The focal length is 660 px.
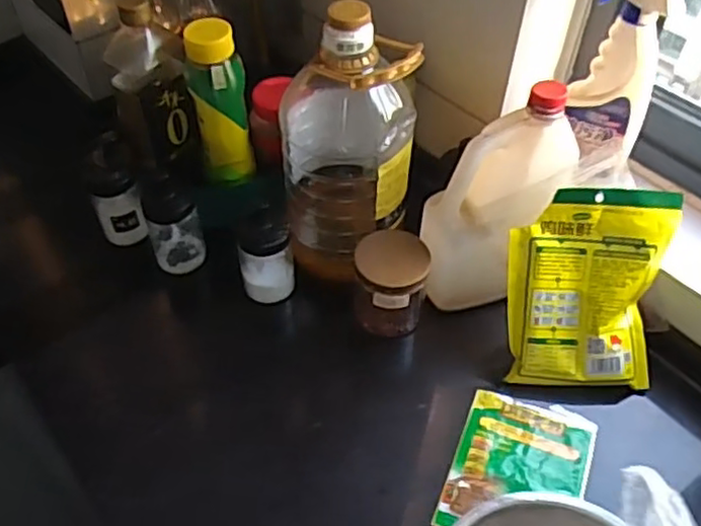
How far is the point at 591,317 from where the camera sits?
0.71m

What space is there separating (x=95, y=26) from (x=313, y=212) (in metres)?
0.45

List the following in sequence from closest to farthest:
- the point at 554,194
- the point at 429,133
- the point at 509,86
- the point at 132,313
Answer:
the point at 554,194
the point at 509,86
the point at 429,133
the point at 132,313

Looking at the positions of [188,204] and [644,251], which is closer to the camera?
[644,251]

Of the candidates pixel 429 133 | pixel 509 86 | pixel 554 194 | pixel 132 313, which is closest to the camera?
pixel 554 194

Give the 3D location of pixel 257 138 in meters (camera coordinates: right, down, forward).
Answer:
(-0.120, -0.161, 0.844)

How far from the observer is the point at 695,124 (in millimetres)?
781

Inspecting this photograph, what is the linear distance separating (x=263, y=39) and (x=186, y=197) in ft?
1.32

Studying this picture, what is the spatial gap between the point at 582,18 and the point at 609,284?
316mm

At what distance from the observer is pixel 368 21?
0.61 metres

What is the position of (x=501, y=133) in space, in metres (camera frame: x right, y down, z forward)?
(0.149, -0.128, 0.664)

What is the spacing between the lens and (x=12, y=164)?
1.21 metres

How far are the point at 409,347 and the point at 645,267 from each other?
28.1 centimetres

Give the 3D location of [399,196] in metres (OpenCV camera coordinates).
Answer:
(0.054, -0.075, 0.744)

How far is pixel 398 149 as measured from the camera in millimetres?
695

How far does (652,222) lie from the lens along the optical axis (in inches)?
27.10

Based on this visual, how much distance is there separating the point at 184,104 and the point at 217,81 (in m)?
0.09

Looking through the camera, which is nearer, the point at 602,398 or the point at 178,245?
the point at 602,398

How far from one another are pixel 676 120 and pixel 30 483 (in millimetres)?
1101

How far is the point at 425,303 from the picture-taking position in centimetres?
79.2

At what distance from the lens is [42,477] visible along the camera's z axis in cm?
110.1

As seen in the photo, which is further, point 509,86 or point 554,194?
point 509,86

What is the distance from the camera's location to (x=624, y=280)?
0.70 metres
